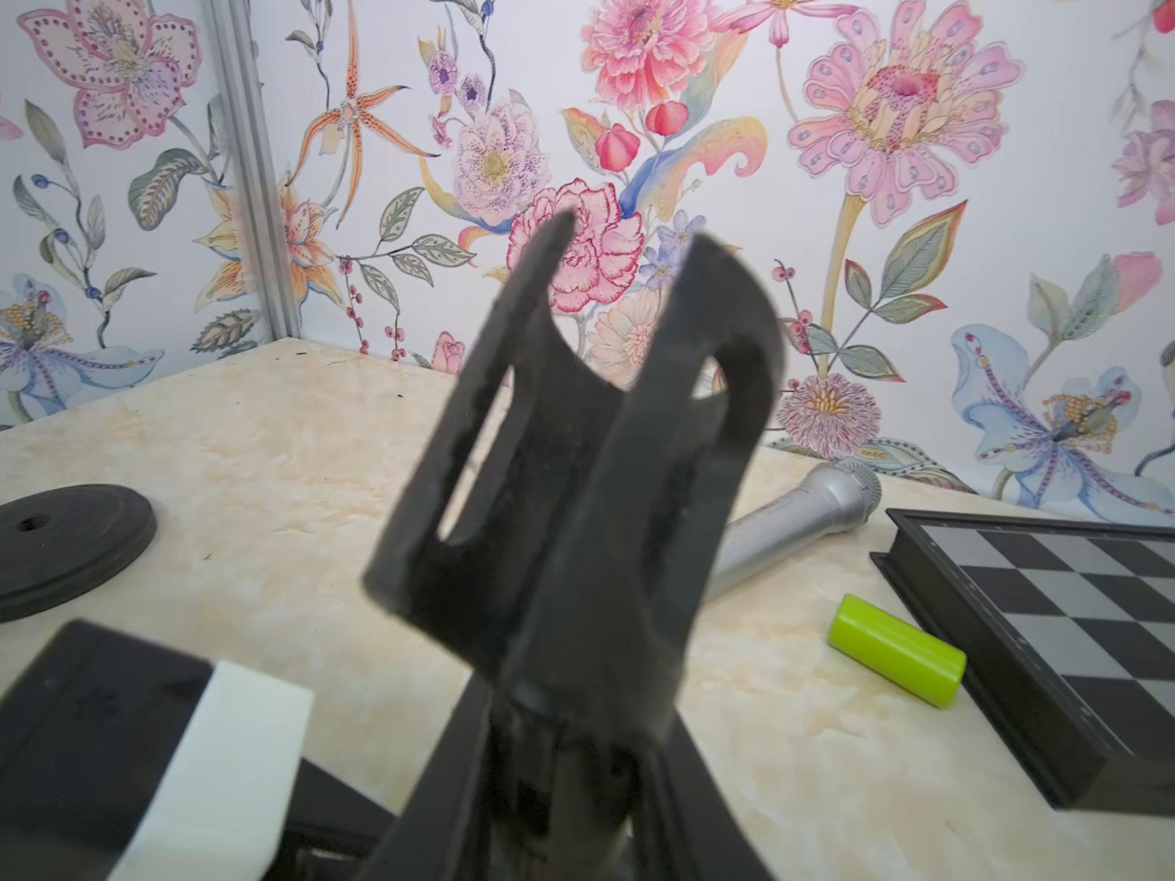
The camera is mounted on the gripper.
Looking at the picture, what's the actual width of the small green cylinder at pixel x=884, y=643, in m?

0.030 metres or so.

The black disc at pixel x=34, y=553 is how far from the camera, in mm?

About 299 millimetres.

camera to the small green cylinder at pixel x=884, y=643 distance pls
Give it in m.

Close to 0.273 metres.

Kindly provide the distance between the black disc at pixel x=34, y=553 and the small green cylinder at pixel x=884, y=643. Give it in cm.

Straight line: 49.4 centimetres.

